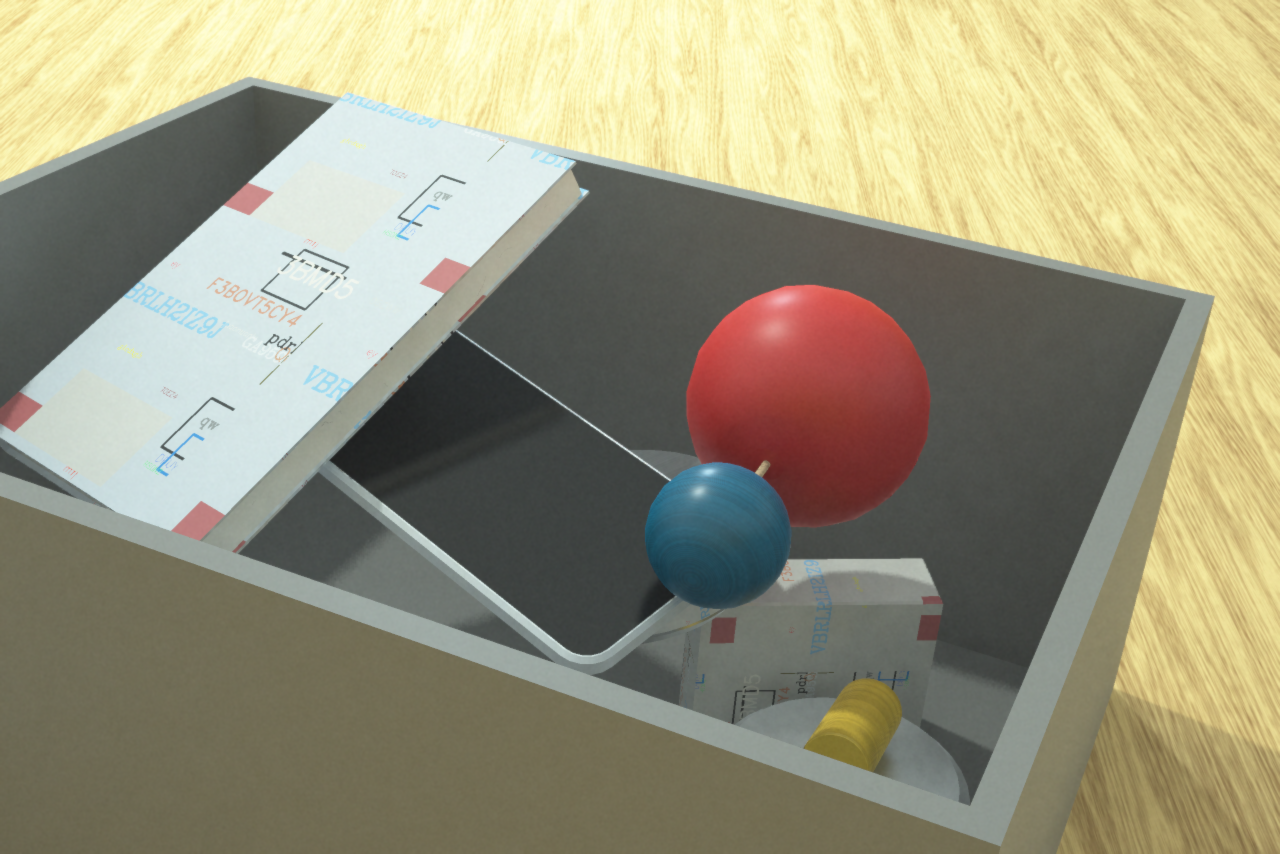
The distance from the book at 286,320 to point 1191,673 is 38 centimeters.
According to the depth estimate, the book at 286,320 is 55 centimeters from the camera.
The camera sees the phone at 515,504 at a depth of 52 centimeters.
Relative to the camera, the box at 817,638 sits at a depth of 58 centimeters.
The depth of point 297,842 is 43 centimeters.
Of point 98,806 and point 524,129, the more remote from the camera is point 524,129.
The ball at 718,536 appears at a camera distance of 47 centimeters.
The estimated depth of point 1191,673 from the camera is 67 centimeters.
